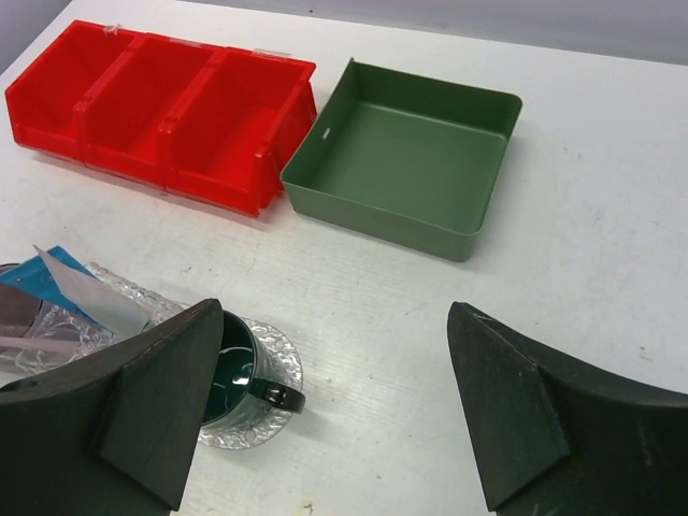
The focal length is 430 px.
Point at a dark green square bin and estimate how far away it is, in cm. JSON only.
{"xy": [398, 161], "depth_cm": 48.9}
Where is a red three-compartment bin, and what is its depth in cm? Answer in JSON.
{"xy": [197, 120], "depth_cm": 47.4}
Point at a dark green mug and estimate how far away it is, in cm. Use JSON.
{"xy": [234, 378], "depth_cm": 38.6}
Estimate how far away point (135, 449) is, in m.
0.09
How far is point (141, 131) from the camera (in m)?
0.55
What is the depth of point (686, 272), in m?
0.39
